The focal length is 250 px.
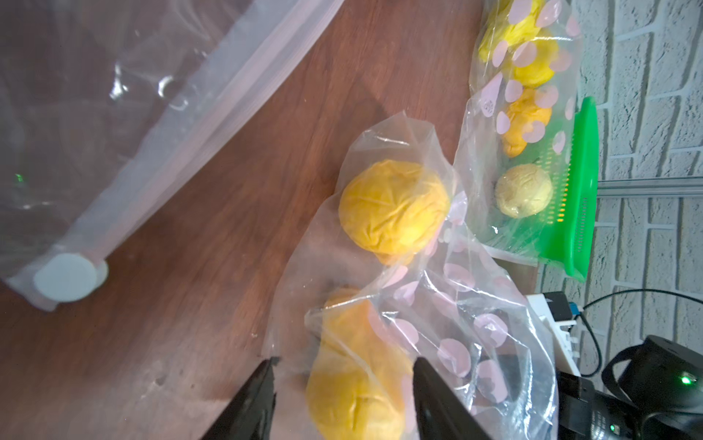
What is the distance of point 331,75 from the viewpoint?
0.535ft

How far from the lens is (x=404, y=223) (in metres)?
0.141

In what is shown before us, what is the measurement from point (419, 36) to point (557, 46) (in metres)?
0.208

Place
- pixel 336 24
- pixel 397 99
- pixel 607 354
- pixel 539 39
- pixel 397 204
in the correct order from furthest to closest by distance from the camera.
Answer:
pixel 607 354, pixel 539 39, pixel 397 99, pixel 336 24, pixel 397 204

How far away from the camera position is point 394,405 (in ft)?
0.384

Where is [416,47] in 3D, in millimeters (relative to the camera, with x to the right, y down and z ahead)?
(65, -154, 226)

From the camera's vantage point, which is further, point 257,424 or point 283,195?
point 283,195

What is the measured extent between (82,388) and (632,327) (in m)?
0.878

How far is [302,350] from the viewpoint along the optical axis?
162 mm

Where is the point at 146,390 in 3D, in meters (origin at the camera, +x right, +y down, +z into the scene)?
(-0.091, 0.069, 0.111)

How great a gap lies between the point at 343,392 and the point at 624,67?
2.295ft

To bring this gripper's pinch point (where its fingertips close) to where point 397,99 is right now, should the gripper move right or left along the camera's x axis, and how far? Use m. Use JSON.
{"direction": "right", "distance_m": 0.044}

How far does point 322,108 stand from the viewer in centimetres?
16.0

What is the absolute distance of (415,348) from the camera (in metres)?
0.218

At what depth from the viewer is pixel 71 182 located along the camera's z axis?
0.090 metres

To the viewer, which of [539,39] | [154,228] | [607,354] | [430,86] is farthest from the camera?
[607,354]

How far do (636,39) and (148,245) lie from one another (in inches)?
28.05

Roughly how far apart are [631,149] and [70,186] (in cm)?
90.8

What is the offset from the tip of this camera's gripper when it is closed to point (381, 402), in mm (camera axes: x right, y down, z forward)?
(16, 26, 19)

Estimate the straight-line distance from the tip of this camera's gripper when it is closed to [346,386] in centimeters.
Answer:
3.1

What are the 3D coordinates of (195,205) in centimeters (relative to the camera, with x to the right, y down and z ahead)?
(-7.2, -0.9, 11.7)

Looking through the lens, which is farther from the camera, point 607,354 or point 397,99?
point 607,354

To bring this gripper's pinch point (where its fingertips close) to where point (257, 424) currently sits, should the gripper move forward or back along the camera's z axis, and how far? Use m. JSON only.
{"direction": "back", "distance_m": 0.022}

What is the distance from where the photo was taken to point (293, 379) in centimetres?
16.0

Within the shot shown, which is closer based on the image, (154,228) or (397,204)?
(154,228)

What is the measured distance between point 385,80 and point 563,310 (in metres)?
0.322

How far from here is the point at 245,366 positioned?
14.1 centimetres
